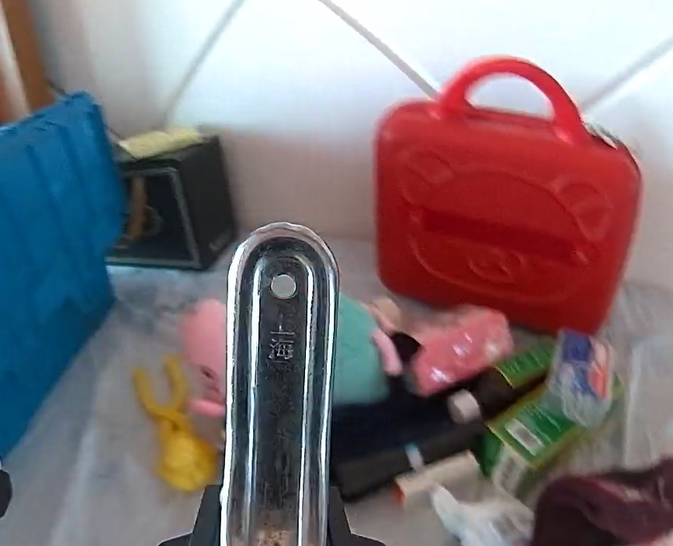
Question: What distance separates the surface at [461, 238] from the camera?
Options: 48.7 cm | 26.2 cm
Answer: 48.7 cm

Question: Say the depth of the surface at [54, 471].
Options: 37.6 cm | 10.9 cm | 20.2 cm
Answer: 37.6 cm

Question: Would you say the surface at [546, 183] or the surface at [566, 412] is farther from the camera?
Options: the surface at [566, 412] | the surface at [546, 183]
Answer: the surface at [546, 183]

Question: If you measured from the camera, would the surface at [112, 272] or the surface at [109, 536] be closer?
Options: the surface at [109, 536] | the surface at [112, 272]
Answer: the surface at [109, 536]

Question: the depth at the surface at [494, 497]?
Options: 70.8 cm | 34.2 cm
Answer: 34.2 cm

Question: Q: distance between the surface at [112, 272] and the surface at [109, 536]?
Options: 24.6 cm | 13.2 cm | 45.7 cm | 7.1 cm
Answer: 45.7 cm

